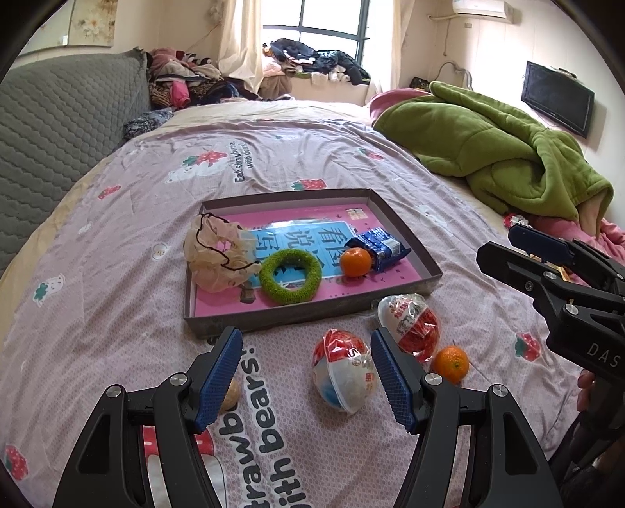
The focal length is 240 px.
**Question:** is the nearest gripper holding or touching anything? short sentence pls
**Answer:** It doesn't look like it's holding anything; its blue-tipped jaws are open.

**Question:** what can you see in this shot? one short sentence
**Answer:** A shallow box with a green ring, an orange fruit, a blue packet and a beige mesh item, plus two wrapped eggs and another orange fruit on a bed, with black and blue grippers in front.

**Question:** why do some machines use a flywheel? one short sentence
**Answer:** A flywheel stores rotational energy and smooths out changes in speed.

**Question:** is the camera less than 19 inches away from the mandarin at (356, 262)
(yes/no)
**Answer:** Yes

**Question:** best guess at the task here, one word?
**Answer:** Sorting

